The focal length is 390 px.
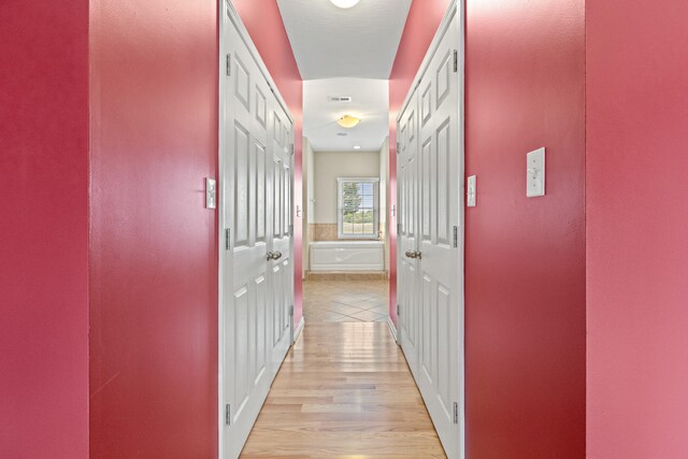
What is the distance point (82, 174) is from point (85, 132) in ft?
0.28

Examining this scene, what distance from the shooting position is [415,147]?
2.55 metres

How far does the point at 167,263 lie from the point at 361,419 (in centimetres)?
146

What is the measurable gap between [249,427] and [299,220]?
7.56 feet

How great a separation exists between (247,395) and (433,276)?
1106 millimetres

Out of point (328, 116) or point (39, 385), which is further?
point (328, 116)

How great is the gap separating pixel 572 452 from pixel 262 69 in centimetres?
215

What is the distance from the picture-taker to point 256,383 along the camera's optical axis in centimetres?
209

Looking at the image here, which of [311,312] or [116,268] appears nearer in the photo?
[116,268]

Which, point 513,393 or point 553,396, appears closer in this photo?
point 553,396

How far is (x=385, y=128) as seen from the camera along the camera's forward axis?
6.15 metres

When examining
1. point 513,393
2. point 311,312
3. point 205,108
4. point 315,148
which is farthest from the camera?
point 315,148

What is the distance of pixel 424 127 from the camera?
225 cm

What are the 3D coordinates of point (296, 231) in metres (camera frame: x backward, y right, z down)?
(-3.75, -0.46, 0.02)

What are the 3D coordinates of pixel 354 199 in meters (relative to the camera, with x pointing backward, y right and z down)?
(-8.03, 0.21, -0.62)

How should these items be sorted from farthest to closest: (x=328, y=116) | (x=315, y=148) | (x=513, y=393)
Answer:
(x=315, y=148) > (x=328, y=116) > (x=513, y=393)

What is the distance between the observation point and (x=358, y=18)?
2.85 m

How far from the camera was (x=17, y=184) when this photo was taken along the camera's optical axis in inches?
31.2

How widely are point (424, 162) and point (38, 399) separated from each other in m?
1.96

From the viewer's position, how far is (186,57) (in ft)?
4.07

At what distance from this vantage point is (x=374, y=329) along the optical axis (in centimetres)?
390

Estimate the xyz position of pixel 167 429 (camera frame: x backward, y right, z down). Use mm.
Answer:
(-1127, -508, 575)

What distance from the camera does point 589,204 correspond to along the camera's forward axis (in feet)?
2.50
